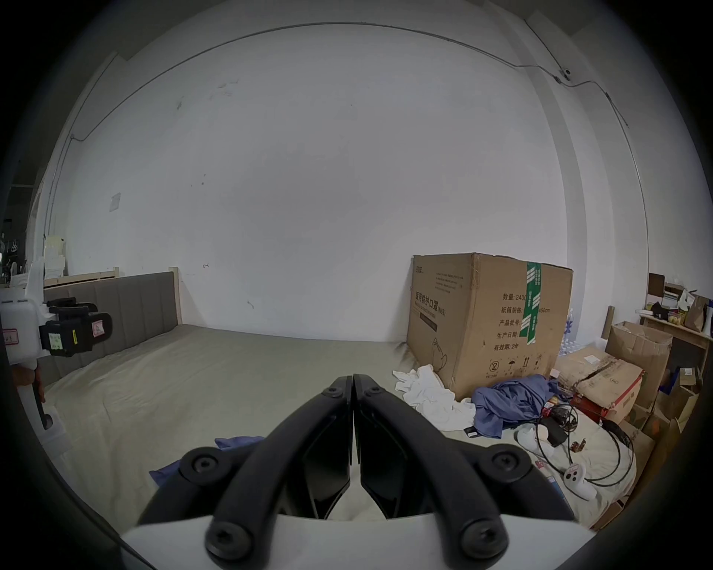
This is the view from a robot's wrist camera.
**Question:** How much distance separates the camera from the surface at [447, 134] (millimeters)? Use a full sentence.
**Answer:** The surface at [447, 134] sits 1034 millimeters from the camera.

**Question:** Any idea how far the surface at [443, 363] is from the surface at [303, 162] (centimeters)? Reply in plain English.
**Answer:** Straight-line distance, the surface at [443, 363] to the surface at [303, 162]: 121.6 centimeters.

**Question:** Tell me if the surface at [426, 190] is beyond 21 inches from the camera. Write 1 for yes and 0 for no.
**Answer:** 1

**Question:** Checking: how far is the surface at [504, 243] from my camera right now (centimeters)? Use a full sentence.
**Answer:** Looking through the camera, the surface at [504, 243] is about 112.8 centimeters away.

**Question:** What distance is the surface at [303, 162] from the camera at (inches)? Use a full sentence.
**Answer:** In this image, the depth of the surface at [303, 162] is roughly 41.5 inches.

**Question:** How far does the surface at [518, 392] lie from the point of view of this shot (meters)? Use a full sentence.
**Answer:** The z-distance from the camera to the surface at [518, 392] is 0.476 meters.

